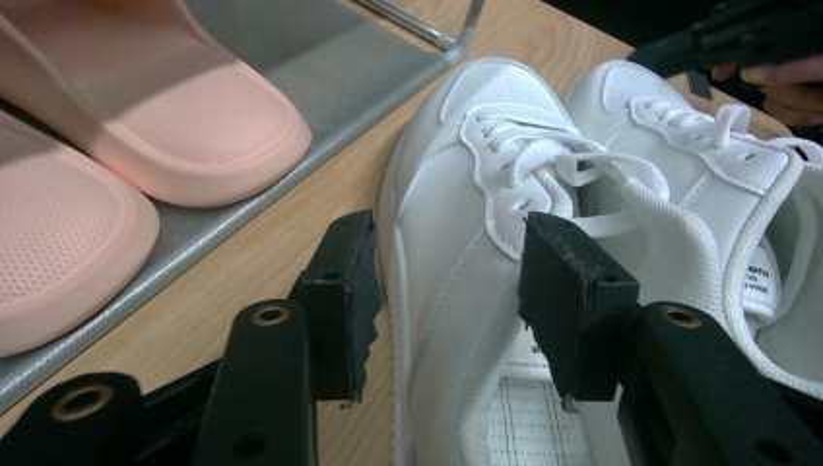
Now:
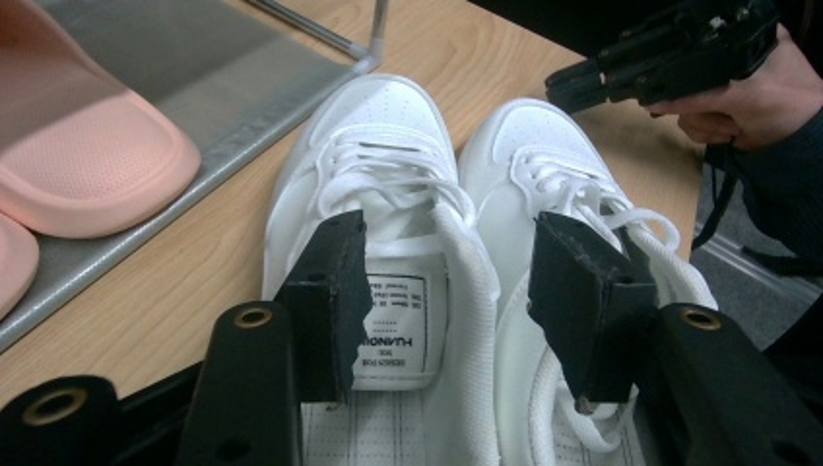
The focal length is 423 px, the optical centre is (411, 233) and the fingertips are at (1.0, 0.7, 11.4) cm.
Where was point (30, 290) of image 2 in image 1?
[149, 259]
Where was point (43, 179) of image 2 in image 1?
[166, 142]
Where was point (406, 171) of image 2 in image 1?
[567, 149]
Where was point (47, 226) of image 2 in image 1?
[167, 192]
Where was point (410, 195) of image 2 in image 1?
[578, 174]
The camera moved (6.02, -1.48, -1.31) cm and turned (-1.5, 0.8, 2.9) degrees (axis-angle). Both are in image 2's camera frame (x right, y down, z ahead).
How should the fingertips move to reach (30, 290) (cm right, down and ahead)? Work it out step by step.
Match in image 1: (149, 259)
Lens distortion: small
With the camera's turn undone = (149, 259) rotated by (1.5, -0.8, -2.9) degrees = (143, 262)
Disparity in x = 143 − 30 = 113 px
Pixels from centre = 143 − 411 = -268 px
Depth = (focal length × move right − pixels from centre × move ahead) ÷ disparity = (423 × 6.02 − (-268) × (-1.31)) ÷ 113 = (2546.46 − 351.08) ÷ 113 = 2195.38 ÷ 113 = 19.4 cm
Right of the camera ≈ -17.7 cm
Down from the camera ≈ 2.6 cm
Offset = (right, down, depth) − fingertips = (-17.7, 2.6, 19.4) − (1.0, 0.7, 11.4) = (-18.7, 1.9, 8.0) cm
If I closed now, would that point be between the fingertips? no
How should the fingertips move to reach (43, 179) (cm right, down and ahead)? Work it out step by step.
Match in image 1: (166, 142)
Lens distortion: small
With the camera's turn undone = (166, 142) rotated by (1.5, -0.8, -2.9) degrees = (152, 142)
Disparity in x = 152 − 43 = 109 px
Pixels from centre = 152 − 411 = -259 px
Depth = (focal length × move right − pixels from centre × move ahead) ÷ disparity = (423 × 6.02 − (-259) × (-1.31)) ÷ 109 = (2546.46 − 339.29) ÷ 109 = 2207.17 ÷ 109 = 20.2 cm
Right of the camera ≈ -17.8 cm
Down from the camera ≈ -2.6 cm
Offset = (right, down, depth) − fingertips = (-17.8, -2.6, 20.2) − (1.0, 0.7, 11.4) = (-18.8, -3.3, 8.8) cm
If I closed now, would that point be between the fingertips? no
